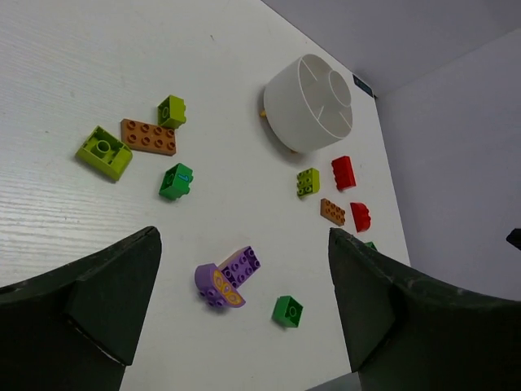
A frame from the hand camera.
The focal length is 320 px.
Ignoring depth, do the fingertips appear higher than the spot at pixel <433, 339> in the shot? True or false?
True.
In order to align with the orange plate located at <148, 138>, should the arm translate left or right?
Left.
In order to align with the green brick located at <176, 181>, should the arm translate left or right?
Left.
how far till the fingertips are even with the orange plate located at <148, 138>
20.2 centimeters.
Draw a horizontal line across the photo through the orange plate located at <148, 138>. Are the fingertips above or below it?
Below.
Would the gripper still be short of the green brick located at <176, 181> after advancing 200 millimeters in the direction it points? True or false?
False.
